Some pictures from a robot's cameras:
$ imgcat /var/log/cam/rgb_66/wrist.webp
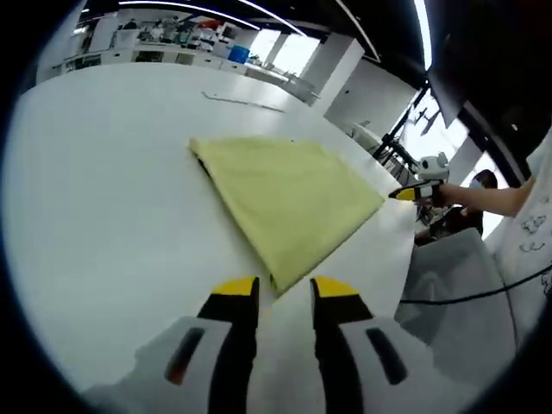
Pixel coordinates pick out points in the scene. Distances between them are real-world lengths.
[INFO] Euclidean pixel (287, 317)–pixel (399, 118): 524.9 cm
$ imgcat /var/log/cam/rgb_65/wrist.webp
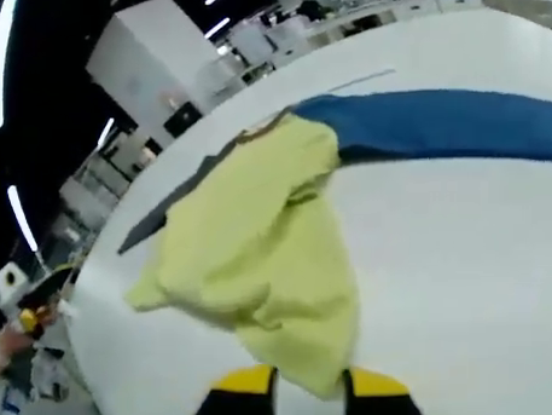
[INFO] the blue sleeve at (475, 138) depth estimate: 15.0 cm
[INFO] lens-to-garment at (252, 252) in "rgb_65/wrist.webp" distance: 19.1 cm
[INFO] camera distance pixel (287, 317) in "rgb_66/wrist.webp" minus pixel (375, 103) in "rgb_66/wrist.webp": -386.4 cm
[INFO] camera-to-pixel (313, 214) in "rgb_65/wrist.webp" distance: 19.7 cm
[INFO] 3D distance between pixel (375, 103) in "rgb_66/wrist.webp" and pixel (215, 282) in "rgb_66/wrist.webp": 543.1 cm
